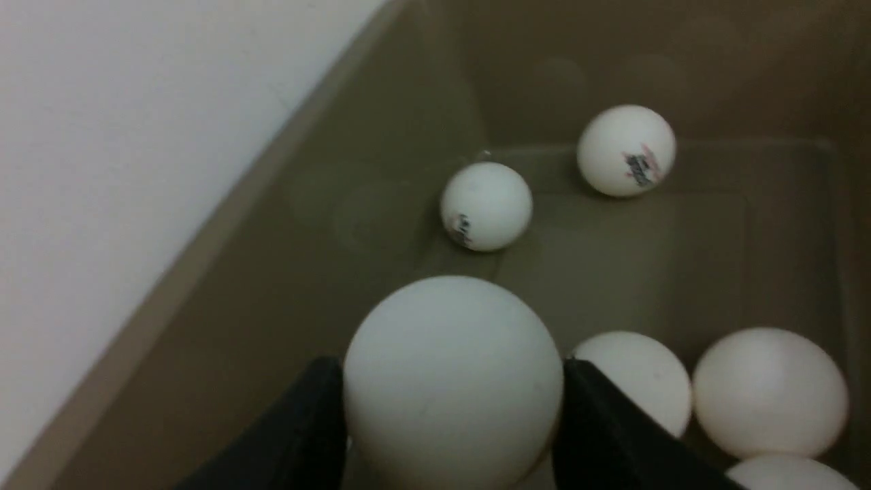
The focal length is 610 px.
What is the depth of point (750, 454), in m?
0.177
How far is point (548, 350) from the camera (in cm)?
11.1
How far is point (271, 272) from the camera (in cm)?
20.5
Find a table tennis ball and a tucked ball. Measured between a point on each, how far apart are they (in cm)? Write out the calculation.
Table tennis ball: at (454, 363), depth ~ 10.4 cm
Tucked ball: at (633, 359), depth ~ 19.6 cm
Gap across the image ~ 6.1 cm
Depth gap = 19.6 - 10.4 = 9.2 cm
Total distance = sqrt(gap across the image**2 + depth gap**2) = sqrt(6.1**2 + 9.2**2) = 11.0 cm
